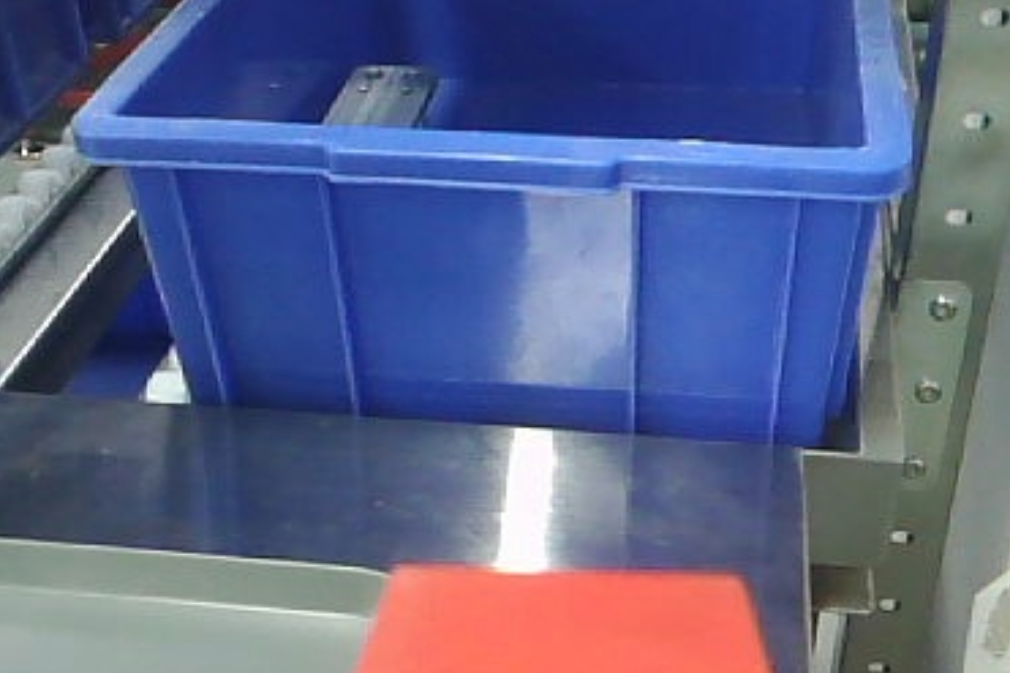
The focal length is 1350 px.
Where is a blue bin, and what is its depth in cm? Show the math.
Pixel: (616, 232)
Edges: (85, 151), (910, 151)
Size in the image = 910 - 85 = 825 px
True size ≈ 33.4 cm
Distance = focal length × true size / size in the image = 1350 × 33.4 / 825 = 54.7 cm
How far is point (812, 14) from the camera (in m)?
0.90
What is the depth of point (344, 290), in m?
0.60
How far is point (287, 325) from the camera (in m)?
0.62
